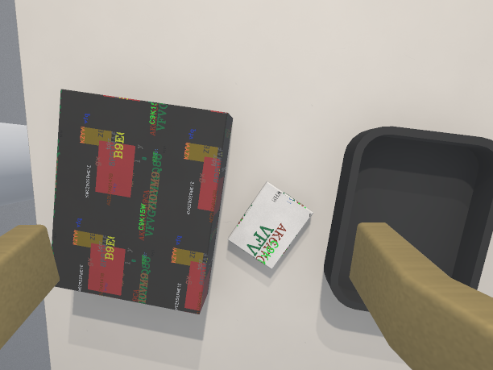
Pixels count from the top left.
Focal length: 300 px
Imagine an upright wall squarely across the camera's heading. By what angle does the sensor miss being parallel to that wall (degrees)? Approx. 83°.
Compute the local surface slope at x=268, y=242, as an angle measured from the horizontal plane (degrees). Approx. 0°.
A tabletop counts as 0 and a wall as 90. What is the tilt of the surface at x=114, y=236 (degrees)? Approx. 0°.
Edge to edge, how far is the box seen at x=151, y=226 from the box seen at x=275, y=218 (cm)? Approx. 1 centimetre.
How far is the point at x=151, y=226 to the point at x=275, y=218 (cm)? Approx. 9 centimetres.
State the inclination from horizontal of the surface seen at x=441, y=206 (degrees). Approx. 0°.
